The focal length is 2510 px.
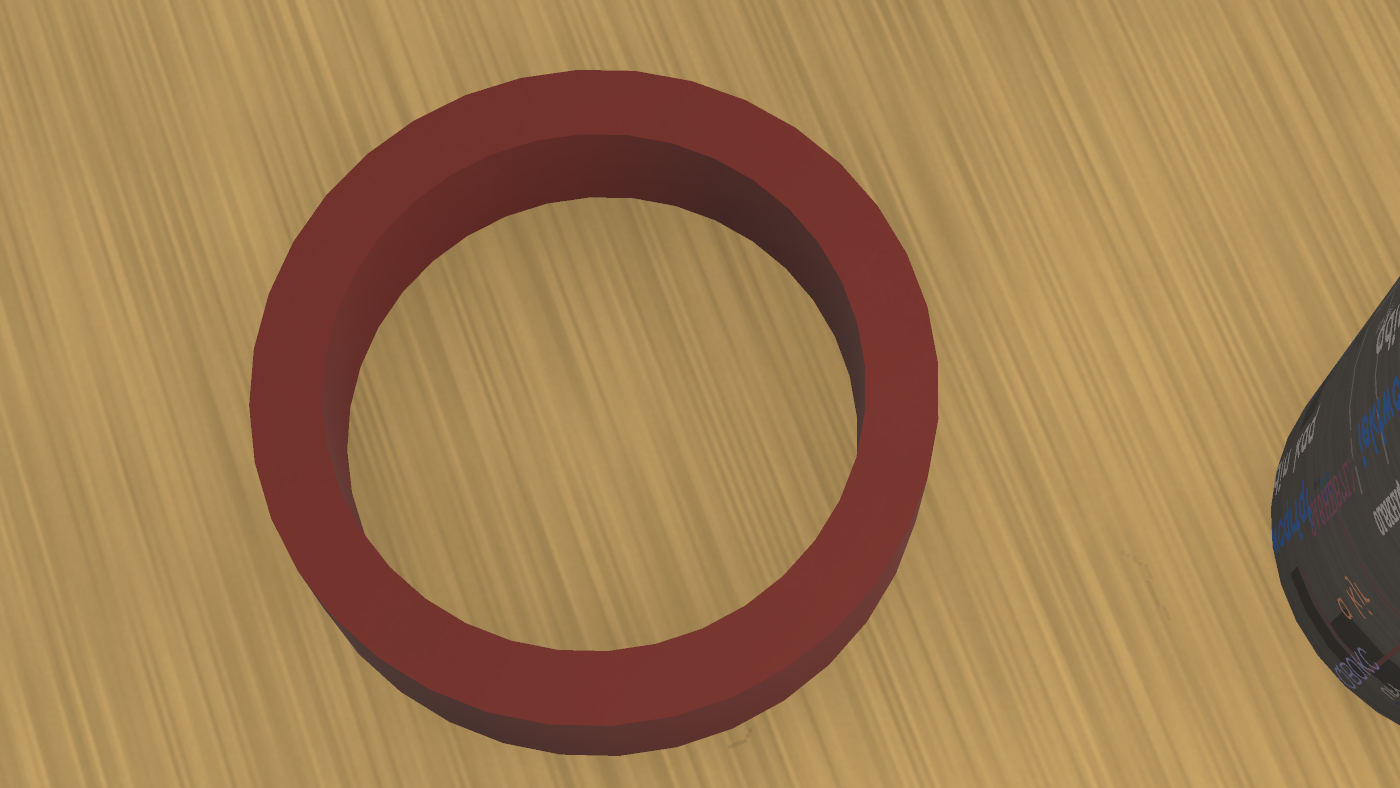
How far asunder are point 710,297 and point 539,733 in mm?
74

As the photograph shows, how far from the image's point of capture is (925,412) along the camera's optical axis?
13.71 inches

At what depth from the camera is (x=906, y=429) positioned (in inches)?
13.68

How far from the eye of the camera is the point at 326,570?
342mm

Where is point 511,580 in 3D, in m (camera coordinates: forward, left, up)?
(0.366, 0.028, -0.027)

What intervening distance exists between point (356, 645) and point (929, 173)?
113 millimetres

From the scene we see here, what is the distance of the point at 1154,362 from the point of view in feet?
1.23

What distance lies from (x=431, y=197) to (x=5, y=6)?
85mm

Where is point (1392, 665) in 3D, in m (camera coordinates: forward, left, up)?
(0.334, -0.092, -0.036)

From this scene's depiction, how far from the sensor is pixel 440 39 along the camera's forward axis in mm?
393

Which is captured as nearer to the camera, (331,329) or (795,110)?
(331,329)

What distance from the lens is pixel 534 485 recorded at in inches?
14.59

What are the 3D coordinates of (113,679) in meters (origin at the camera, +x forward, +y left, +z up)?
(0.363, 0.085, -0.041)

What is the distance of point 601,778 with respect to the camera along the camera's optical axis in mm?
357

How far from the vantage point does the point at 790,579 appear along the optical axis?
13.43 inches

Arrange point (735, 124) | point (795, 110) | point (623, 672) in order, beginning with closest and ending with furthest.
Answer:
point (623, 672), point (735, 124), point (795, 110)

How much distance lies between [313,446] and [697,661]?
0.201ft

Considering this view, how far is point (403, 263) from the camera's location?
0.37 metres

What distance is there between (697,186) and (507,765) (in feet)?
0.29

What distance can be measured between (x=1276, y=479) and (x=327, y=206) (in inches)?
5.60

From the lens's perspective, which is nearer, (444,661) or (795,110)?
(444,661)

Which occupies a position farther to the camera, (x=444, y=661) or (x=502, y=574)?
(x=502, y=574)

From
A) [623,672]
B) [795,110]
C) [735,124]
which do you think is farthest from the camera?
[795,110]
